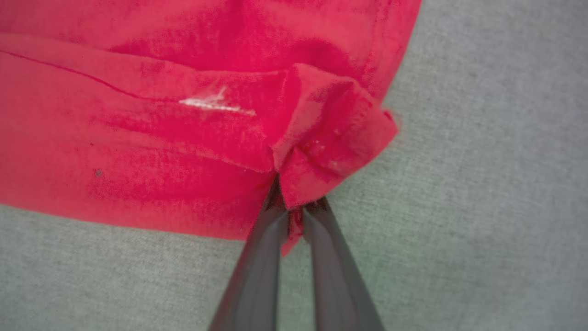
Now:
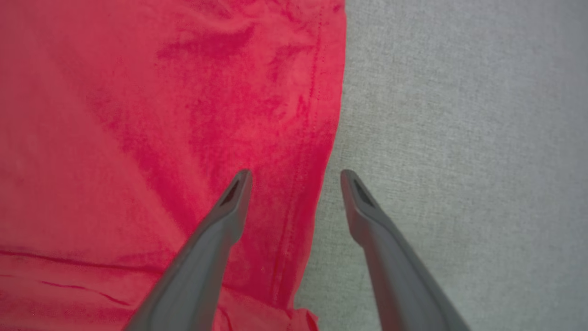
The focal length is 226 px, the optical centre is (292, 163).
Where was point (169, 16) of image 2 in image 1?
out of view
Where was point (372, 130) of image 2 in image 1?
[507, 131]
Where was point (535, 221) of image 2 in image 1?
out of view
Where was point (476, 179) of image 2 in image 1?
out of view
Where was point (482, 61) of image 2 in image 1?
out of view
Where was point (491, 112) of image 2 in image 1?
out of view
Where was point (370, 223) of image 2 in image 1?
on the gripper
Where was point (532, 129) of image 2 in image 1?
out of view
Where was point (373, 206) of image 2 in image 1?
on the gripper
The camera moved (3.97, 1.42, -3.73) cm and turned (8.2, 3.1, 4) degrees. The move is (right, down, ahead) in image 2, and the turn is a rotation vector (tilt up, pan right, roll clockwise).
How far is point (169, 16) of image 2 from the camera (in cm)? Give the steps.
Same point in image 1: out of view, so can't triangulate
Estimated depth ≈ 12.2 cm
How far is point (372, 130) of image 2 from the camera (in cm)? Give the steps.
Same point in image 1: (507, 131)
Lens distortion: too large to triangulate
Estimated depth ≈ 14.1 cm
